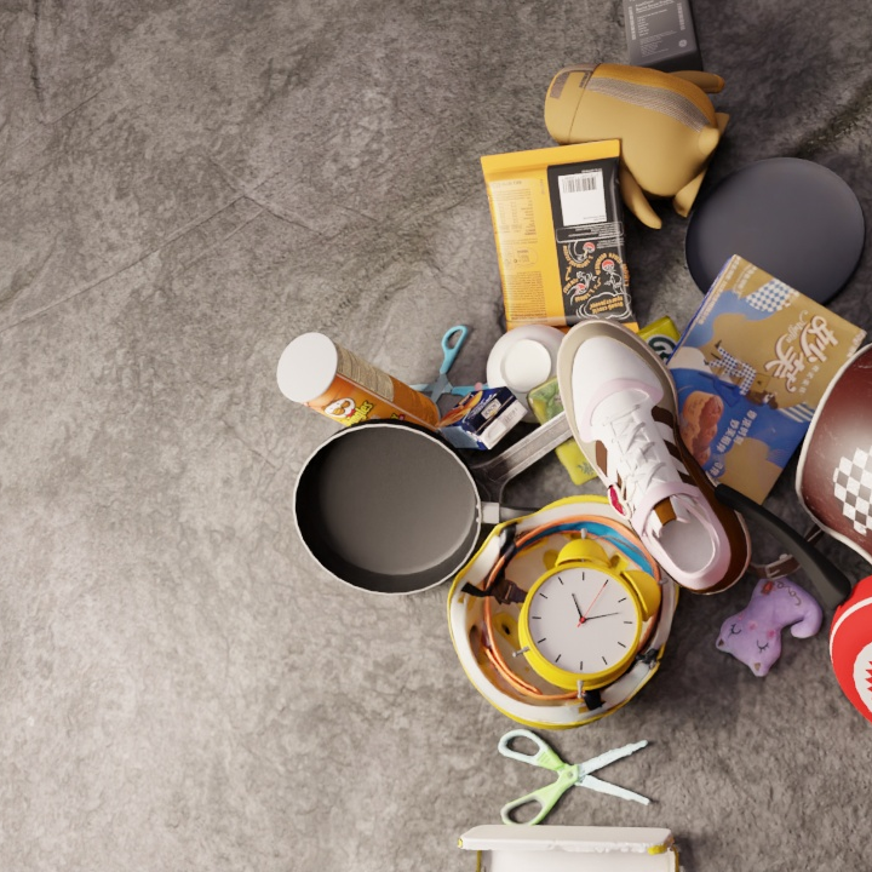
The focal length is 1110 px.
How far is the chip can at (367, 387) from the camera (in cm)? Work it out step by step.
Opposite edges: (288, 344), (433, 430)
Physical span across the line of sight: about 18.7 cm
Apparent span = sqrt((433 - 288)^2 + (430 - 344)^2) = 169 px
Depth = focal length * physical span / apparent span = 1110 * 18.7 / 169 = 122.8 cm
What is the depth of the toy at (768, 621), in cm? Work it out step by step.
Opposite edges: (802, 588), (740, 661)
Physical span across the line of sight: about 9.5 cm
Apparent span = sqrt((802 - 740)^2 + (661 - 588)^2) = 96 px
Depth = focal length * physical span / apparent span = 1110 * 9.5 / 96 = 109.8 cm
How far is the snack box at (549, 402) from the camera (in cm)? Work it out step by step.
Opposite edges: (535, 414), (679, 330)
Physical span across the line of sight: about 17.9 cm
Apparent span = sqrt((679 - 535)^2 + (414 - 330)^2) = 167 px
Depth = focal length * physical span / apparent span = 1110 * 17.9 / 167 = 119.0 cm
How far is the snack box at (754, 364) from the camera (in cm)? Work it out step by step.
Opposite edges: (814, 301), (707, 474)
Physical span across the line of sight: about 20.7 cm
Apparent span = sqrt((814 - 707)^2 + (474 - 301)^2) = 203 px
Depth = focal length * physical span / apparent span = 1110 * 20.7 / 203 = 113.2 cm
